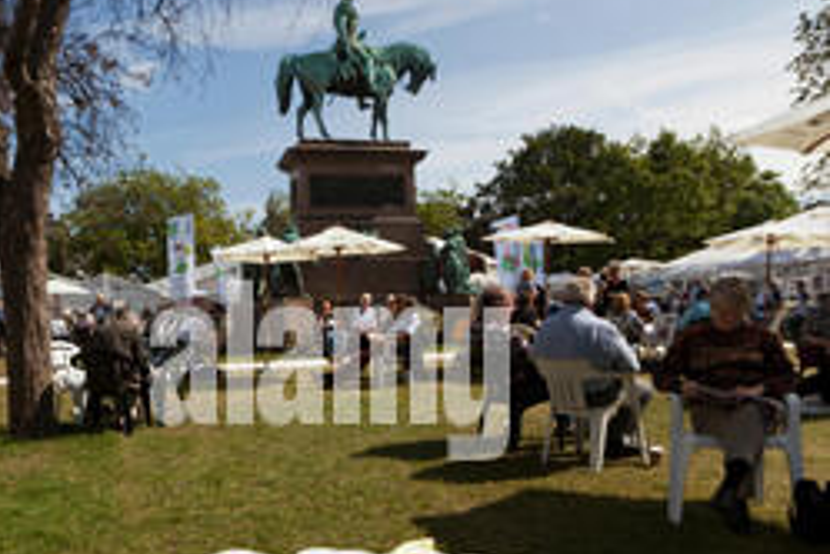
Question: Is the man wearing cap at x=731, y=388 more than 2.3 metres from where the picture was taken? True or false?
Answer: True

